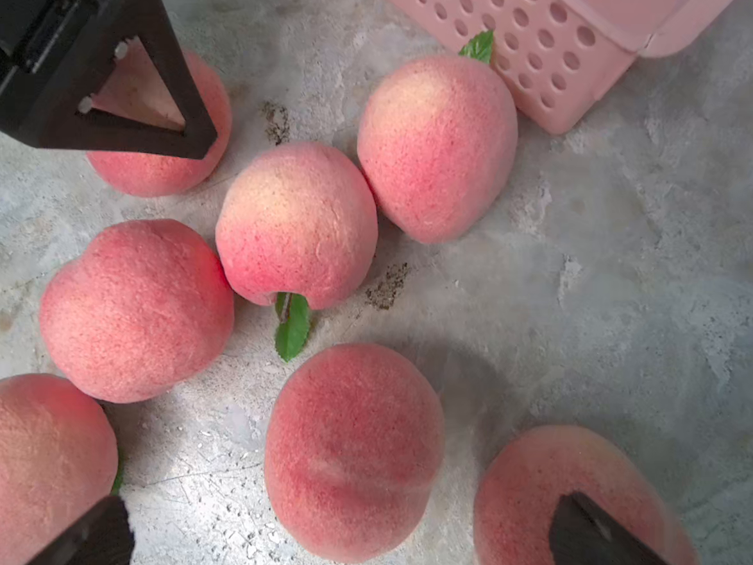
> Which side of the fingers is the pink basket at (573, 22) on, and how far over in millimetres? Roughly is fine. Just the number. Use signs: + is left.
-95
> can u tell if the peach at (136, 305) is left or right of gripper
left
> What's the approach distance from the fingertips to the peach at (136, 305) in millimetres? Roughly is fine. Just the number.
85
